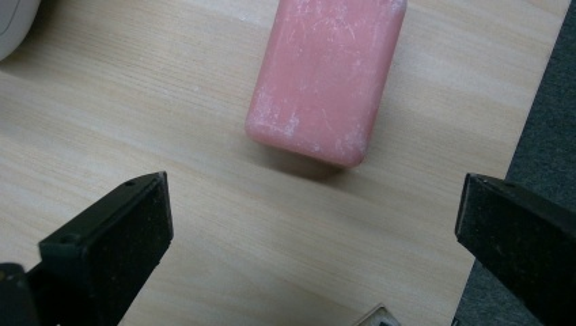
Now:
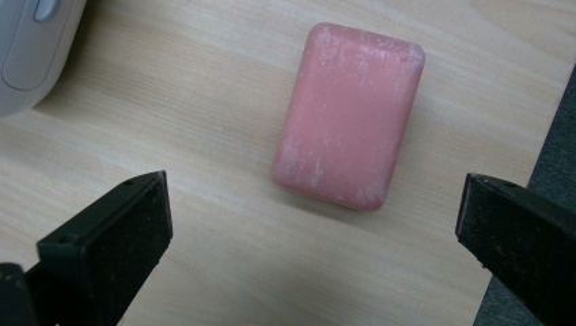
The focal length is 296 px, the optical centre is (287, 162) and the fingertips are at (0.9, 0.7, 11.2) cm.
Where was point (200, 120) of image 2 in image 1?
[176, 80]
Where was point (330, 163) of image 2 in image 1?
[307, 111]
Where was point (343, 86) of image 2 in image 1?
[319, 30]
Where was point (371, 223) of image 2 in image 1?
[354, 185]
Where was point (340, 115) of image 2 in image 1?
[317, 60]
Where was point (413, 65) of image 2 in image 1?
[394, 8]
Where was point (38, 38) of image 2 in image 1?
out of view
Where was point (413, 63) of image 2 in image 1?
[394, 5]
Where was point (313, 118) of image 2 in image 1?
[288, 64]
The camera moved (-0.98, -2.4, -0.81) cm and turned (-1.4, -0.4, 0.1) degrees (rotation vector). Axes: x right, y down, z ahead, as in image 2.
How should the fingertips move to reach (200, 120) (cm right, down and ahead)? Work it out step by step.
Same point in image 1: (176, 80)
Lens distortion: small
Corrected for the turn = (176, 80) rotated by (1.4, 0.4, -0.1) degrees = (177, 73)
Disparity in y = 73 - 120 = -47 px
Pixels from centre = 73 - 162 = -89 px
Depth = (focal length * move down - pixels from centre * move ahead) / disparity = (296 * (-2.4) - (-89) * (-0.81)) / (-47) = (-710.4 - 72.09) / (-47) = -782.49 / (-47) = 16.6 cm
Right of the camera = (x - centre x) * depth / focal length = (200 - 287) * 16.6 / 296 = -4.9 cm
Down from the camera = (y - centre y) * depth / focal length = (120 - 162) * 16.6 / 296 = -2.4 cm
From the fingertips = (right, down, depth) - fingertips = (-4.9, -2.4, 16.6) - (0.9, 0.7, 11.2) = (-5.8, -3.1, 5.4) cm
Between the fingers? no
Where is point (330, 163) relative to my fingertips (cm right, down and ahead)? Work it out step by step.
Same point in image 1: (307, 111)
Lens distortion: small
Corrected for the turn = (307, 111) rotated by (1.4, 0.4, -0.1) degrees = (309, 103)
Disparity in y = 103 - 163 = -60 px
Pixels from centre = 103 - 162 = -59 px
Depth = (focal length * move down - pixels from centre * move ahead) / disparity = (296 * (-2.4) - (-59) * (-0.81)) / (-60) = (-710.4 - 47.79) / (-60) = -758.19 / (-60) = 12.6 cm
Right of the camera = (x - centre x) * depth / focal length = (330 - 287) * 12.6 / 296 = 1.8 cm
Down from the camera = (y - centre y) * depth / focal length = (163 - 162) * 12.6 / 296 = 0.0 cm
From the fingertips = (right, down, depth) - fingertips = (1.8, 0.0, 12.6) - (0.9, 0.7, 11.2) = (0.9, -0.7, 1.4) cm
Between the fingers? maybe
